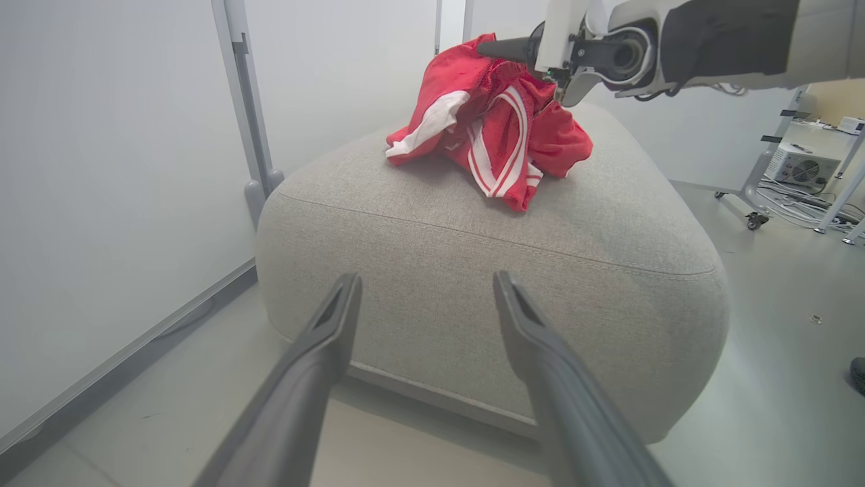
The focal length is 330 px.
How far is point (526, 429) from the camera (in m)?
0.422
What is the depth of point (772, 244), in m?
1.082
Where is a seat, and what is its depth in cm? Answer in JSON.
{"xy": [432, 223], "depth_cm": 34.7}
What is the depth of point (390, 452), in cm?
47.3
